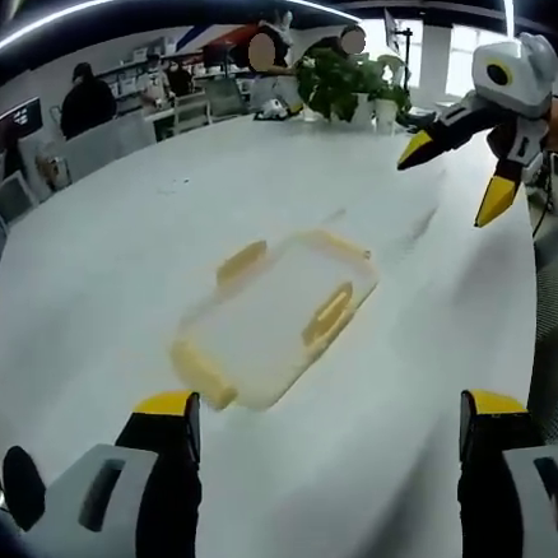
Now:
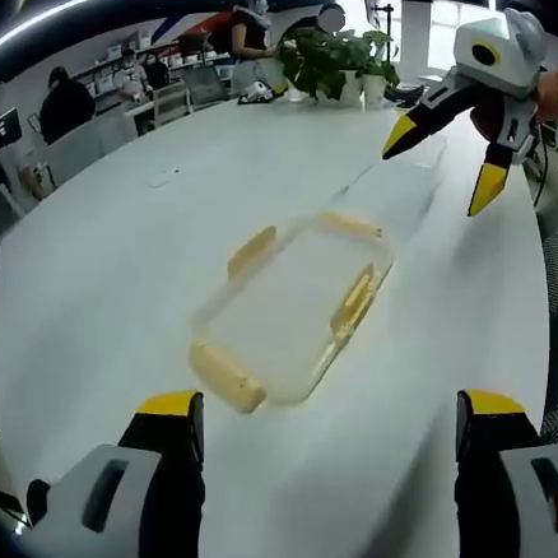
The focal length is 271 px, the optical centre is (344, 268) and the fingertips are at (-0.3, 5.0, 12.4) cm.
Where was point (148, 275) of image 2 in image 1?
[144, 277]
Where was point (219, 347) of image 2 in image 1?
[199, 348]
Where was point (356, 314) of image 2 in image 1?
[330, 328]
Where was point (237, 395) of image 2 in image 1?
[210, 392]
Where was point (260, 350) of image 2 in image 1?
[237, 354]
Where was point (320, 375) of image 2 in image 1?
[290, 382]
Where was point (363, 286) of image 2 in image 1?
[339, 302]
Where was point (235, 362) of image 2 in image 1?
[212, 362]
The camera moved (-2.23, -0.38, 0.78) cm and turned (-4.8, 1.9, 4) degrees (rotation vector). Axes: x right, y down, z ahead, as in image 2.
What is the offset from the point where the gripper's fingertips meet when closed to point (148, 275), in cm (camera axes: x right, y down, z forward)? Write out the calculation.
Same point in image 1: (144, 277)
Lens distortion: too large to triangulate
Estimated depth ≈ 23.0 cm
Right of the camera ≈ -20.6 cm
Down from the camera ≈ 0.7 cm
Offset = (right, down, depth) − fingertips = (-20.6, 0.7, 23.0) − (-0.3, 5.0, 12.4) = (-20.3, -4.3, 10.6) cm
Between the fingers? no
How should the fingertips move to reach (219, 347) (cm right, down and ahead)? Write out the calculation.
Same point in image 1: (199, 348)
Lens distortion: too large to triangulate
Estimated depth ≈ 18.3 cm
Right of the camera ≈ -9.4 cm
Down from the camera ≈ 5.9 cm
Offset = (right, down, depth) − fingertips = (-9.4, 5.9, 18.3) − (-0.3, 5.0, 12.4) = (-9.1, 0.9, 5.9) cm
Between the fingers? no
